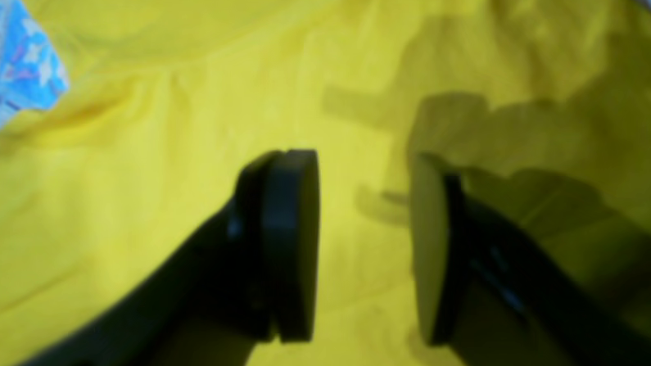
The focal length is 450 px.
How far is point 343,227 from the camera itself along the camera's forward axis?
198 mm

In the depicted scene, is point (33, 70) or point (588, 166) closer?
point (588, 166)

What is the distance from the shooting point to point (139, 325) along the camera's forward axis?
66 mm

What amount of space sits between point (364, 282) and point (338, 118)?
0.241 feet

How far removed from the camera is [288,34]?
215 millimetres

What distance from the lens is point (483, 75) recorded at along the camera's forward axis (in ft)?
0.58

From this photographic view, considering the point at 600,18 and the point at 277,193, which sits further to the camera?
the point at 600,18

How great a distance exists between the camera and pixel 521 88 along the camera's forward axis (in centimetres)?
16.9

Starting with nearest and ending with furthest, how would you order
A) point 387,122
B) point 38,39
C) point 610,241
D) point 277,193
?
point 277,193 → point 610,241 → point 387,122 → point 38,39

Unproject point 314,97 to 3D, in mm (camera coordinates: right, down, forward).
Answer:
(-4, -39, 208)

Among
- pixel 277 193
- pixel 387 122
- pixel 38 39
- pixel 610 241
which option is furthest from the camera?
pixel 38 39

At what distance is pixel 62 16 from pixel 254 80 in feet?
0.47

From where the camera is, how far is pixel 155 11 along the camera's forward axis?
25.2cm

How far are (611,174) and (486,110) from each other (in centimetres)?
5.1

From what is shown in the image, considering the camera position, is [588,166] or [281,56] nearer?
[588,166]

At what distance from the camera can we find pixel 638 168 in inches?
5.93

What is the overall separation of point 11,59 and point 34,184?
8.6 centimetres

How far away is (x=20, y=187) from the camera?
0.29 m

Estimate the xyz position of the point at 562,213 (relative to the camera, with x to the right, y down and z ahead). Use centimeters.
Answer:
(8.8, 1.1, 16.0)

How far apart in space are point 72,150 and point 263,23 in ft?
0.47

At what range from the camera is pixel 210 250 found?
83 mm

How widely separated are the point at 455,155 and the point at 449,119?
0.049 ft

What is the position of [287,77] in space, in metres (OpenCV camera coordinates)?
(-0.017, -0.049, 0.214)
